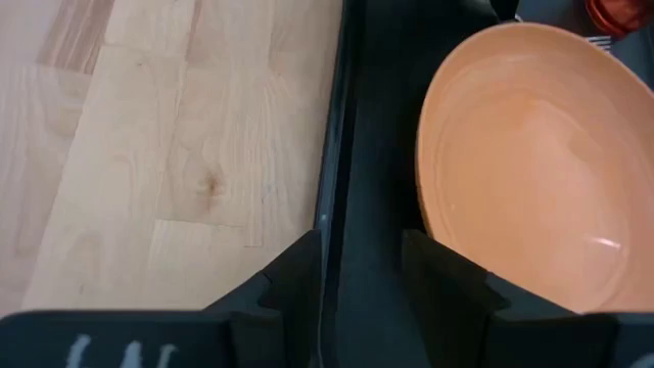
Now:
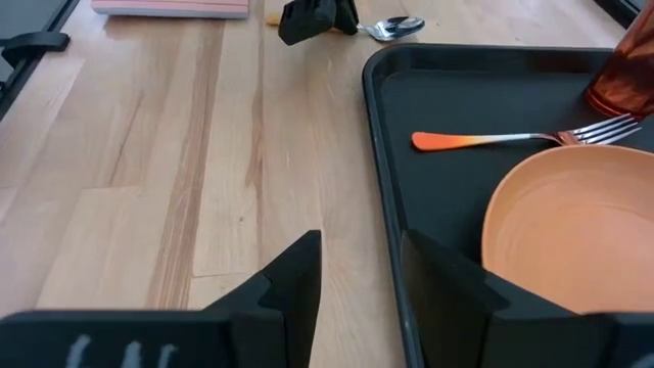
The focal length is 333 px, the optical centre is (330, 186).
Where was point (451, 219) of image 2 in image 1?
[407, 70]
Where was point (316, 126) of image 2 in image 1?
out of view
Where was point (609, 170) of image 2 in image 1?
[573, 67]
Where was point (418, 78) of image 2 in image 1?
out of view
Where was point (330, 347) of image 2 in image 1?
[248, 150]
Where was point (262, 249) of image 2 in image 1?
[194, 39]
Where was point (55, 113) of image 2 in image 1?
out of view
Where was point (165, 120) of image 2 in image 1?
out of view
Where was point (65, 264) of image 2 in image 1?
out of view
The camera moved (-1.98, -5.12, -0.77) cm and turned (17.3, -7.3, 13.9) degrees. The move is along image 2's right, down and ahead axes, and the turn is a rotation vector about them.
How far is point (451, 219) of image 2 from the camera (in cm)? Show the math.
In image 1: (407, 70)
Lens distortion: small
Without the rotation = (407, 70) rotated by (-17.3, 7.3, -13.9) degrees = (429, 153)
Shift in y = 153 - 219 = -66 px
Pixels from centre = 153 - 186 = -33 px
Depth = (focal length · move down - pixels from centre · move ahead) / shift = (333 · (-5.12) - (-33) · (-0.77)) / (-66) = (-1704.96 - 25.41) / (-66) = -1730.37 / (-66) = 26.2 cm
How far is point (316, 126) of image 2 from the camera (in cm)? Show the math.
In image 1: out of view, so can't triangulate
Depth by eye ≈ 30.8 cm
